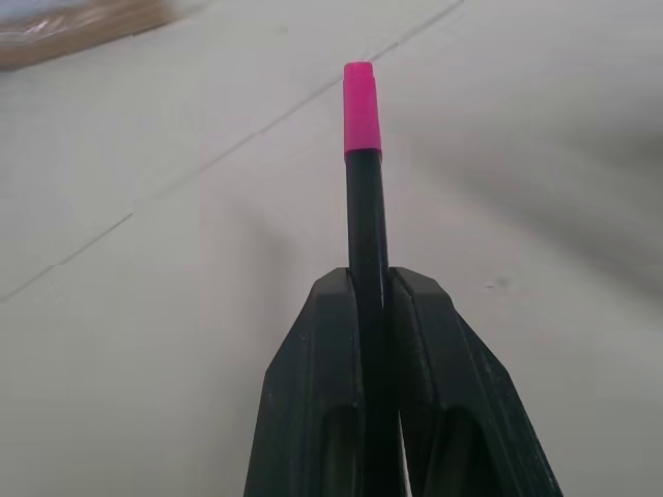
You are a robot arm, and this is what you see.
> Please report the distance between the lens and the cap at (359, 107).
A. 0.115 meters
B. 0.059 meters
A
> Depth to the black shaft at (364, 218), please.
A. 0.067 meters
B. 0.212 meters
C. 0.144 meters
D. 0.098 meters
D
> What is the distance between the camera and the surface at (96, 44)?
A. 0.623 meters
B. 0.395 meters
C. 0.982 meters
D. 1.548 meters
B
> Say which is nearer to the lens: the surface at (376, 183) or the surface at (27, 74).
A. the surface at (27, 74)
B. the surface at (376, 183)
B
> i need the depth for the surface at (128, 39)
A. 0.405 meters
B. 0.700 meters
A
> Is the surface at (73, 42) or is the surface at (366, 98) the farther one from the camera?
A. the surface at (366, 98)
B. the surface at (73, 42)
B
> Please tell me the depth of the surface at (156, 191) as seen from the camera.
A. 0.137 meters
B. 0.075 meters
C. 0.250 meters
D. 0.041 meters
C
